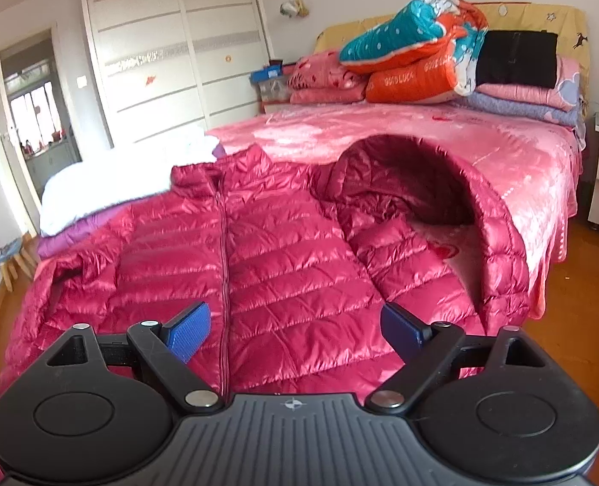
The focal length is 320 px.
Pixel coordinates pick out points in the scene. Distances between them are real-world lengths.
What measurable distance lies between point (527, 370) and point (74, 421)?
0.10 metres

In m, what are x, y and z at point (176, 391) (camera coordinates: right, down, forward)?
(-0.028, 0.033, 0.062)

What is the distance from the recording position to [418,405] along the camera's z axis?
0.06 m

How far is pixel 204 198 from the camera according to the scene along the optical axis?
1.783ft

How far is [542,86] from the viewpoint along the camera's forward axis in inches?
35.75

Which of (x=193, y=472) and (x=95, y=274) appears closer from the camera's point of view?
(x=193, y=472)

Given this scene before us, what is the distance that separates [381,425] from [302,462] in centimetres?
1.7

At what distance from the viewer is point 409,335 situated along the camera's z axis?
10.2 centimetres

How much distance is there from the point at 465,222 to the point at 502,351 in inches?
14.37

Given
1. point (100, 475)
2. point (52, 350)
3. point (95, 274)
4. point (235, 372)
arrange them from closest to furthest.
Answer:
point (100, 475) → point (52, 350) → point (235, 372) → point (95, 274)

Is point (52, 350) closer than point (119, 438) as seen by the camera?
No

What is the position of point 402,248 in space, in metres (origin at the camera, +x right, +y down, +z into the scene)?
(0.107, 0.005, 0.319)

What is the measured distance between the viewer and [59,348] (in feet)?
0.23

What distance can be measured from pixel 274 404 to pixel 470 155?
28.84 inches

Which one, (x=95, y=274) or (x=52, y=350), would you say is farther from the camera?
(x=95, y=274)

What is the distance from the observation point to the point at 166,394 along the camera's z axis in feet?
0.21

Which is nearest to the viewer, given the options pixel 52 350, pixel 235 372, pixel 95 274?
pixel 52 350

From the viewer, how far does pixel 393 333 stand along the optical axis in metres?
0.12

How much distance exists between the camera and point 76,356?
0.08 m

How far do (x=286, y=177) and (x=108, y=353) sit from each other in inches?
20.40

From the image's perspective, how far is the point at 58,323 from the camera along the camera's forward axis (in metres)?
0.28

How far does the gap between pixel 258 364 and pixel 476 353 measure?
0.18m

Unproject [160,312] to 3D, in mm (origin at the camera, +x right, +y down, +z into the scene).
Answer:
(-138, 67, 288)
